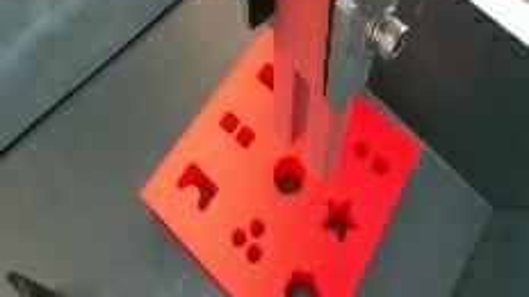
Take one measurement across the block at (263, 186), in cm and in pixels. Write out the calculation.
Actual size ≈ 23.0 cm
Endpoints: (187, 129), (365, 263)
Size in the image = √((365 - 187)² + (263 - 129)²) = 223 px
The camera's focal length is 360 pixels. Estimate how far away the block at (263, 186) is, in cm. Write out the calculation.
Depth = focal length · actual size / size in the image = 360 · 23.0 / 223 = 37.1 cm
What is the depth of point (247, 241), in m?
0.370
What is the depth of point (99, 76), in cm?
50.8
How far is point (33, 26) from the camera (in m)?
0.466
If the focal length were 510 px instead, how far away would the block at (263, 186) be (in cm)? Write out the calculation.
Depth = focal length · actual size / size in the image = 510 · 23.0 / 223 = 52.6 cm
